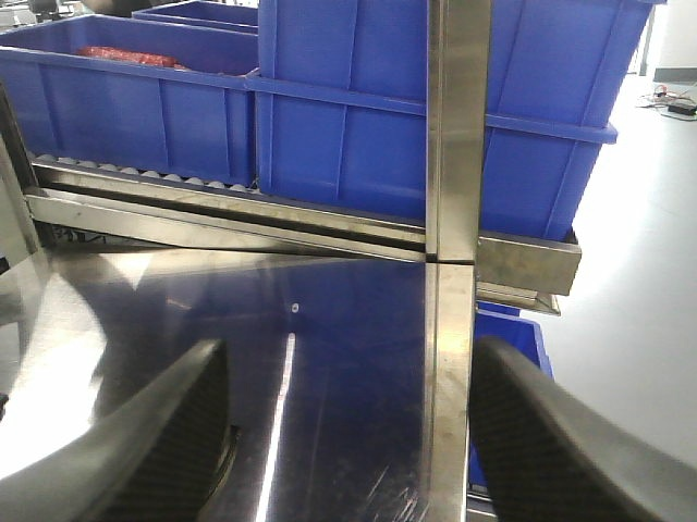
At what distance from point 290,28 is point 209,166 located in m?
0.264

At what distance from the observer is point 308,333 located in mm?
558

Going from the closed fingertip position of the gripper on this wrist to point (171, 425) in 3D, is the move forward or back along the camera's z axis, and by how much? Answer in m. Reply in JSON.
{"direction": "back", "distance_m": 0.035}

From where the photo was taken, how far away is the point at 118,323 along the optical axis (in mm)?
586

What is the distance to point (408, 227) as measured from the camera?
710mm

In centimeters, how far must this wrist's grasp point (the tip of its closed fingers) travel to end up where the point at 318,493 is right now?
31.1

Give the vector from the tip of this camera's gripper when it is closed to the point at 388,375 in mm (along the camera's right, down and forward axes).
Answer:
(36, 92, 376)

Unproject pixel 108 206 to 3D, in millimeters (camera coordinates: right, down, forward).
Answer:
(-336, -52, 758)

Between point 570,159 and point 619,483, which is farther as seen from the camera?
point 570,159

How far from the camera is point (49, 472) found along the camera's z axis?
0.069 m

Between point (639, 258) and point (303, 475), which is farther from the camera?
point (639, 258)

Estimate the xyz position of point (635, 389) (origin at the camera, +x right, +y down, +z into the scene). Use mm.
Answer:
(714, 368, 1358)

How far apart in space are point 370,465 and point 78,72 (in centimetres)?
70.8

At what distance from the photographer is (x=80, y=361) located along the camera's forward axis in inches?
20.99

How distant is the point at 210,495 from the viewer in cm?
39.4

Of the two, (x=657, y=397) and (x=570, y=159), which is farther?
(x=657, y=397)

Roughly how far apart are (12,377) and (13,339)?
0.215 feet

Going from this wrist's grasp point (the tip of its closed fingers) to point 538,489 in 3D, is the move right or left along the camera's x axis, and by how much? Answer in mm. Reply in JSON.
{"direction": "right", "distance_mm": 29}

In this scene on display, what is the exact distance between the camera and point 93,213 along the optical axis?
0.762 m

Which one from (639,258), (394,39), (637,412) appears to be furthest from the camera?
(639,258)

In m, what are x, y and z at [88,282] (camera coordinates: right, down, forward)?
(-0.319, 0.048, 0.667)

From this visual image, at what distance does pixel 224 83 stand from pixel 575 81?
449 mm

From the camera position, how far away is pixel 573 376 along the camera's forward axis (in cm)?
141.1

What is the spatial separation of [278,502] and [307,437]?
61 mm

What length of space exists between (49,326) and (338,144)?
40.8 centimetres

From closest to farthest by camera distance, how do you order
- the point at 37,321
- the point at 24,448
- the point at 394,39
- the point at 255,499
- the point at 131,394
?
the point at 255,499
the point at 24,448
the point at 131,394
the point at 37,321
the point at 394,39

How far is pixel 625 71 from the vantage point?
0.606m
